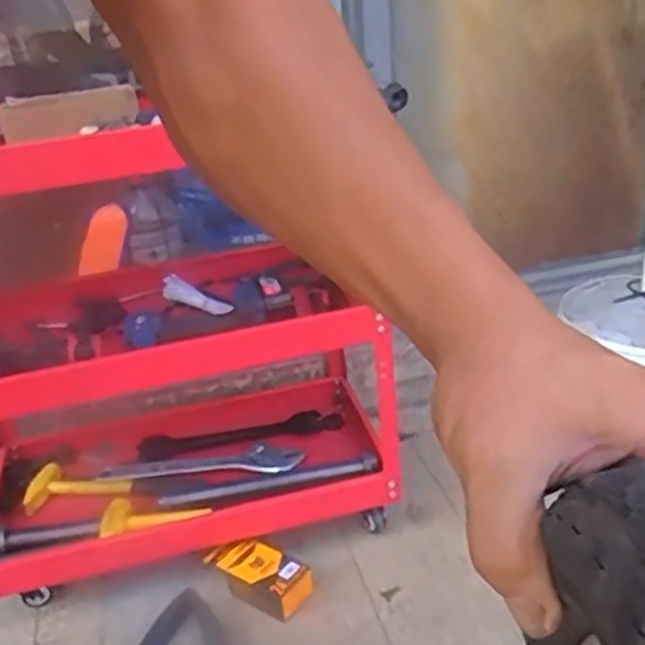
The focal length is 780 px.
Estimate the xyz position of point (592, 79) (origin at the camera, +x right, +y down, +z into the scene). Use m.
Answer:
(0.580, -0.524, 1.656)

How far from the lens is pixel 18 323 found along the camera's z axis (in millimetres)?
1238

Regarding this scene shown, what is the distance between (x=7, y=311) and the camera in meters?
1.245

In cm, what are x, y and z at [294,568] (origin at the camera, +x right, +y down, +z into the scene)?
(-4.0, 36.2, 115.4)

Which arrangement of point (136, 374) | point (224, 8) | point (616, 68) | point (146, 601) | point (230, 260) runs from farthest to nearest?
point (616, 68) → point (230, 260) → point (146, 601) → point (136, 374) → point (224, 8)

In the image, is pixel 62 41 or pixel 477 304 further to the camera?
pixel 62 41

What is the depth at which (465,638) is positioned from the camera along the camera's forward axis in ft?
3.494

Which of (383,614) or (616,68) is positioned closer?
(383,614)

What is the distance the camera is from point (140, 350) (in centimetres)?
106.9

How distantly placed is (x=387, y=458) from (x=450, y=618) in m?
0.248

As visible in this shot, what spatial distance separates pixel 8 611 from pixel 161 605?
0.230m

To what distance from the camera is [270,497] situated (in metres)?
1.233

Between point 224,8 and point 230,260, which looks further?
point 230,260

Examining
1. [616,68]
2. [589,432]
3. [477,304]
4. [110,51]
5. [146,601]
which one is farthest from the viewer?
[110,51]

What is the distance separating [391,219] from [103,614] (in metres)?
1.062

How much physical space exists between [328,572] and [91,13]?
217.8 centimetres

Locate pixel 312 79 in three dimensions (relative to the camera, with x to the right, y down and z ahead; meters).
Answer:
(-0.004, -0.093, 0.296)

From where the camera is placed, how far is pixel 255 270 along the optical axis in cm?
135.9

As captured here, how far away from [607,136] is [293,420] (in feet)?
2.987

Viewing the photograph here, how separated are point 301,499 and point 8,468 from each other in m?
0.500

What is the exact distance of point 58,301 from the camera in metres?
1.294

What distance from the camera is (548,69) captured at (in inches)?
66.53

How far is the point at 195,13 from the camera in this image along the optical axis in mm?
305
